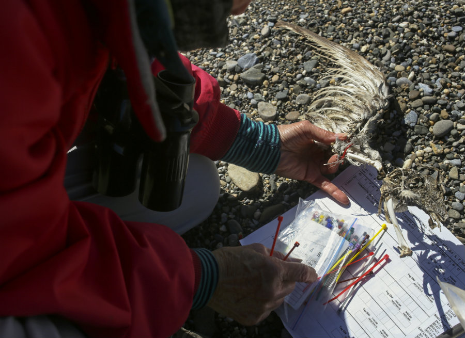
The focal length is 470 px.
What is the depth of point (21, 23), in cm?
35.6
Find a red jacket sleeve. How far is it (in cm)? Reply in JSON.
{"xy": [210, 115], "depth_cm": 61.9}
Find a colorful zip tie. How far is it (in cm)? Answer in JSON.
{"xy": [366, 266], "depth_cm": 61.5}
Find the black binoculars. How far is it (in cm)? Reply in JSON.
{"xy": [137, 143], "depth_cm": 52.3}
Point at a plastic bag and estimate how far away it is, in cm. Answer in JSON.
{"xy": [321, 248], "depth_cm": 61.9}
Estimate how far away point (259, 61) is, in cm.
85.5
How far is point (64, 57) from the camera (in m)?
0.387
